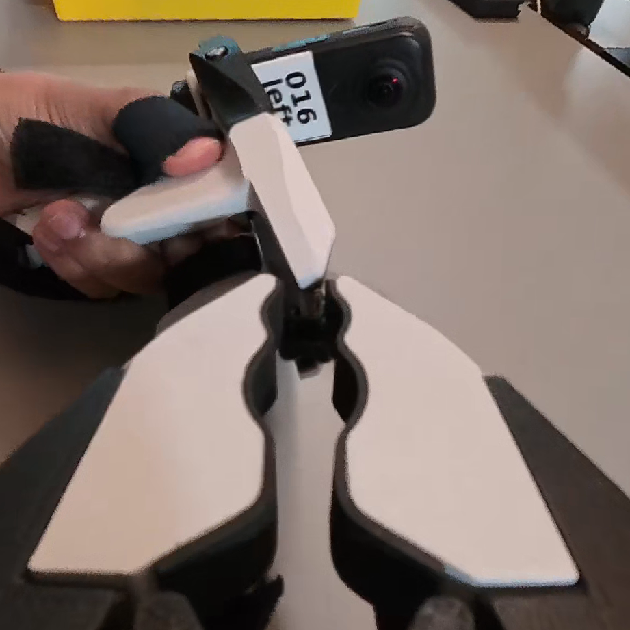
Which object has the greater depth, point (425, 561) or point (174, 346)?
point (174, 346)
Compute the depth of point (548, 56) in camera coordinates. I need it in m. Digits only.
0.535
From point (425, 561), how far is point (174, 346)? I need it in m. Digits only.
0.057
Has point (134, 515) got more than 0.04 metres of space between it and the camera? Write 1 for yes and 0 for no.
1
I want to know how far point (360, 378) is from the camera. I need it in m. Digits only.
0.096
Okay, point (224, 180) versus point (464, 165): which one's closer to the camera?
point (224, 180)
